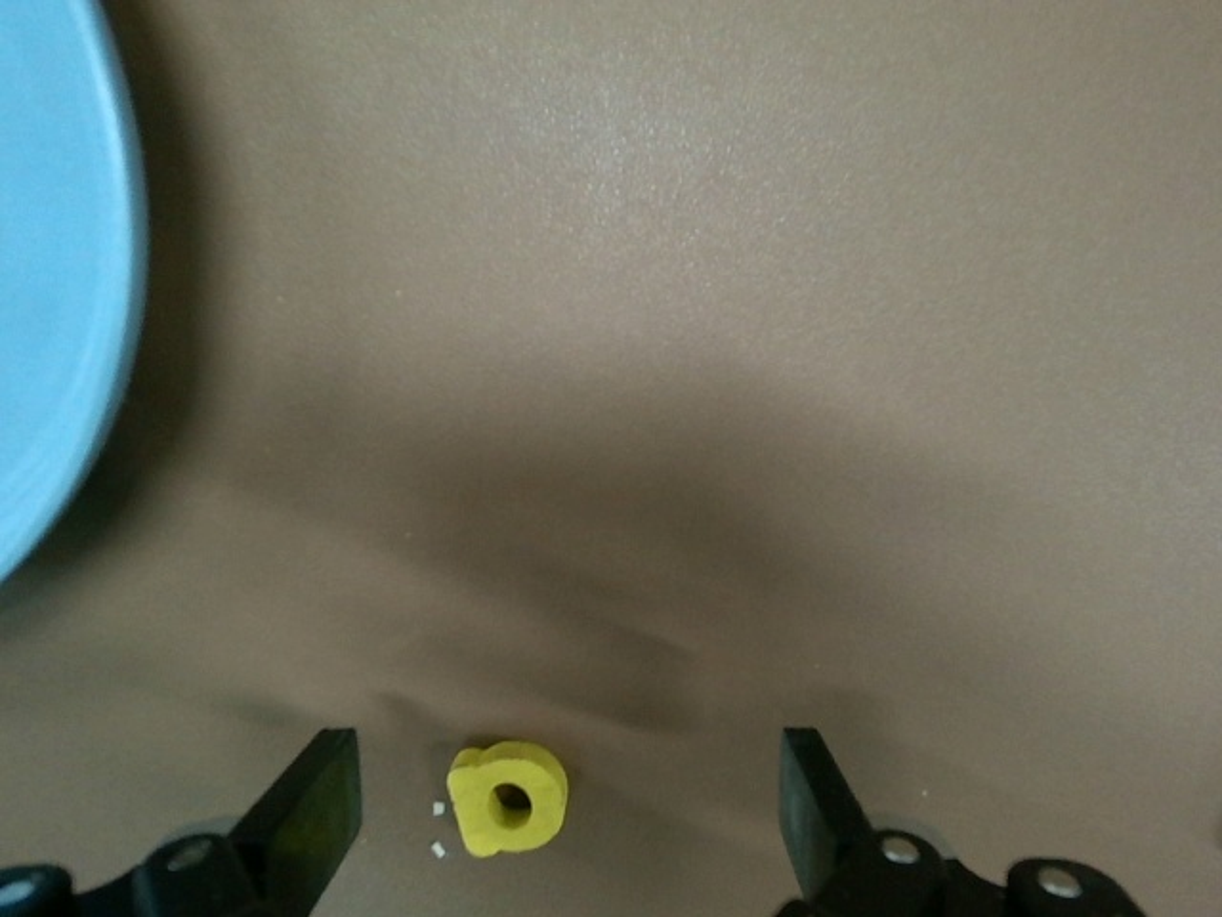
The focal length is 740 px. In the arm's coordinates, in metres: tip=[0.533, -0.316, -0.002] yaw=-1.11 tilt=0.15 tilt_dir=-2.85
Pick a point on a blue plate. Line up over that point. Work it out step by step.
Blue plate: at (69, 153)
Going straight down, the gripper lands at: (572, 731)
Offset right in the image ≈ -0.084 m
Offset up in the image ≈ 0.125 m
Image right, in the arm's axes = (cos(yaw), sin(yaw)) = (cos(-1.11), sin(-1.11)) = (0.445, -0.896)
Image up, in the arm's axes = (-sin(yaw), cos(yaw)) = (0.896, 0.445)
Move = offset right · image right + offset up · image up = -0.084 · (0.445, -0.896) + 0.125 · (0.896, 0.445) = (0.075, 0.131) m
Goal = tip + move = (0.533, -0.316) + (0.075, 0.131) = (0.608, -0.185) m
Length of the move = √(0.075² + 0.131²) = 0.151 m
Lined up before the move (within 0.02 m)? 0.151 ≥ 0.02, so no
